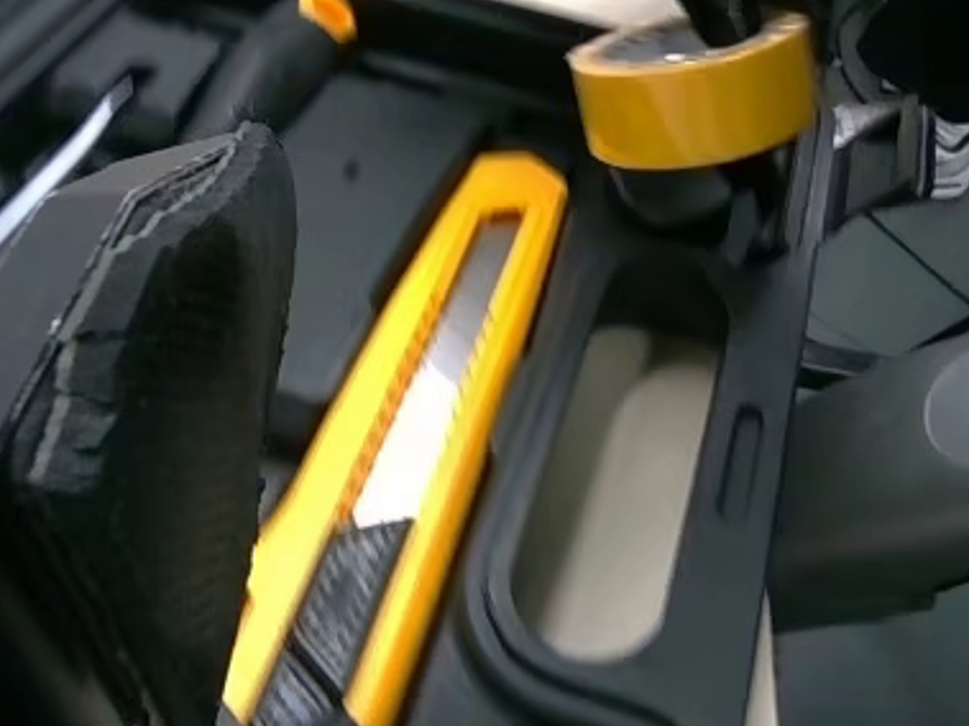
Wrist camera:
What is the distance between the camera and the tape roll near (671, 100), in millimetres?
Roughly 197 mm.
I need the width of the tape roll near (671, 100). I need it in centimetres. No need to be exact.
The tape roll near (671, 100): about 5 cm.
